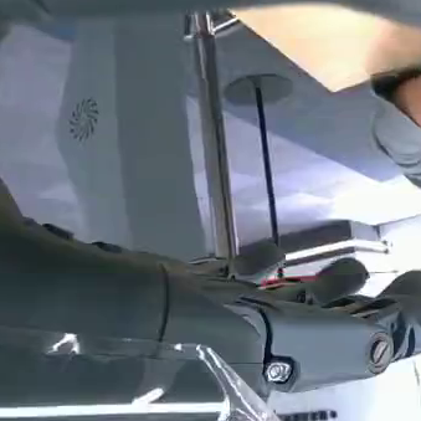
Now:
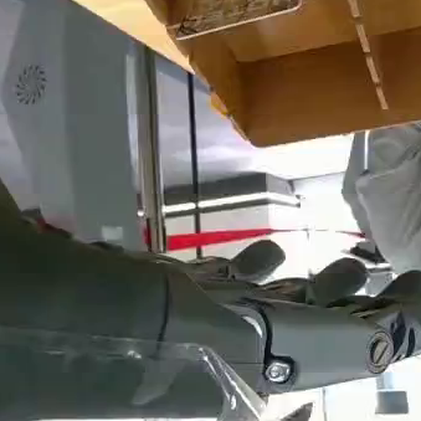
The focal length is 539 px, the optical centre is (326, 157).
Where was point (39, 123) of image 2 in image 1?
[93, 161]
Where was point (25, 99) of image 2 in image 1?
[79, 135]
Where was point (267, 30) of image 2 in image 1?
out of view
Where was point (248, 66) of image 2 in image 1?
out of view
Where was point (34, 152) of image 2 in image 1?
[89, 193]
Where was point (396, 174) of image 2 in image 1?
out of view
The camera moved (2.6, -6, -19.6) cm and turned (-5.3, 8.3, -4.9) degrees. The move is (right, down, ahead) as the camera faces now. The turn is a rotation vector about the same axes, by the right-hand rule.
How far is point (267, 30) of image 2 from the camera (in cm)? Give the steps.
Same point in image 1: out of view, so can't triangulate
Estimated depth ~ 34.1 cm
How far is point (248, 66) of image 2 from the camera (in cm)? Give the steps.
Same point in image 1: out of view, so can't triangulate
Estimated depth ~ 36.7 cm
